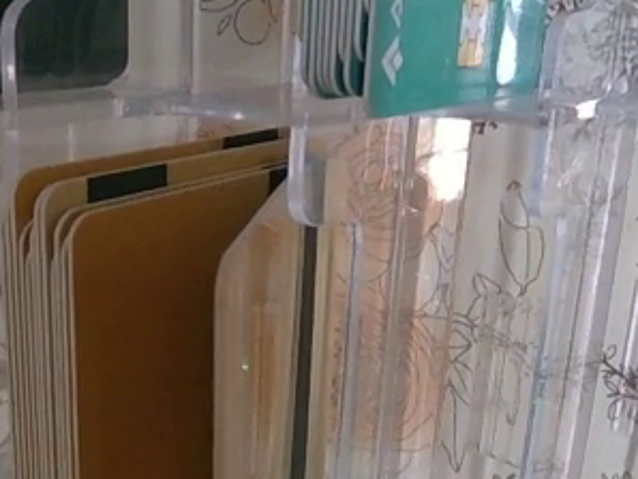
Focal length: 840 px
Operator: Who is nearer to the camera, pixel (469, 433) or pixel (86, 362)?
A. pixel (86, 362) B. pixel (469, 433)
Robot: A
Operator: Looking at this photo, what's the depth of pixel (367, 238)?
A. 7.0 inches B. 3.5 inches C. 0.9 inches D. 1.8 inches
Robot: A
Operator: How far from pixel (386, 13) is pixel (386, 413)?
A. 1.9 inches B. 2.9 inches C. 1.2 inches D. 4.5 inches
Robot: D
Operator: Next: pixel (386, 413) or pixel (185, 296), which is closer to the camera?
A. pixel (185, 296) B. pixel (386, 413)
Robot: A
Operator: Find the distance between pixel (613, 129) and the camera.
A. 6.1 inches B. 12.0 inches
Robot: A
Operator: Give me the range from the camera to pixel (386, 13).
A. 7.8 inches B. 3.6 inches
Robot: B
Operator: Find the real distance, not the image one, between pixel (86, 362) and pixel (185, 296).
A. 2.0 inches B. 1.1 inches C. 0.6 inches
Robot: C
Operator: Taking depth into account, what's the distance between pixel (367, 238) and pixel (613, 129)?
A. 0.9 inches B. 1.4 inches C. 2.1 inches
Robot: C
